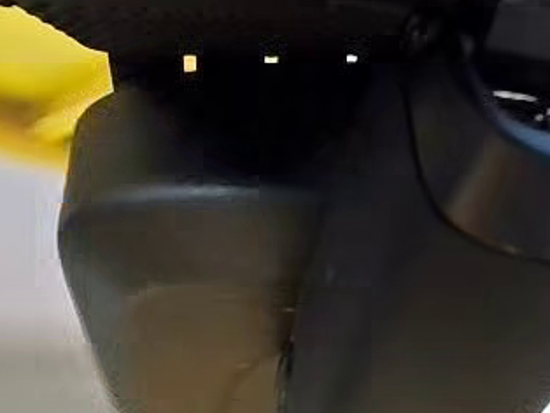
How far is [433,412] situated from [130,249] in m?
0.049

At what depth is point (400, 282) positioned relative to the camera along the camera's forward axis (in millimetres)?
68

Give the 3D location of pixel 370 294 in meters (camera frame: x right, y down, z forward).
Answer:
(0.012, 0.012, 0.071)

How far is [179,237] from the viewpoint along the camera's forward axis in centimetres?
7.7

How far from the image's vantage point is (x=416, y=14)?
0.198 ft

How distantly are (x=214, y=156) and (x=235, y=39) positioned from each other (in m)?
0.017

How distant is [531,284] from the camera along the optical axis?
6.3 centimetres

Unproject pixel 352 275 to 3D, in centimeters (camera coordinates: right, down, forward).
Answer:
(1.0, 1.0, 7.2)

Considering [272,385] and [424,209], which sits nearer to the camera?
[424,209]

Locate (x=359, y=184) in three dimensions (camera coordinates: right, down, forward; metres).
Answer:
(0.011, -0.003, 0.070)

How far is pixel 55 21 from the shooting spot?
0.215ft

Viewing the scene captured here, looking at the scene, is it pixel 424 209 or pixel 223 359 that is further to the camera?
pixel 223 359

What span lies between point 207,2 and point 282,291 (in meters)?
0.044

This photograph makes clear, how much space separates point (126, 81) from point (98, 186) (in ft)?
0.059

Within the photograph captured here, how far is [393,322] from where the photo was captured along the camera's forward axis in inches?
2.79

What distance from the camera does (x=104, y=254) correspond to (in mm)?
80

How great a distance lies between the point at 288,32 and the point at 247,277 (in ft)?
0.121

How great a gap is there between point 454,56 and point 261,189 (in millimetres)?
31

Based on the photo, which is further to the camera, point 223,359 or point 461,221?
point 223,359

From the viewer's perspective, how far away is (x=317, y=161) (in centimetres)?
7.4

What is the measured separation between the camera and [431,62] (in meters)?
0.061
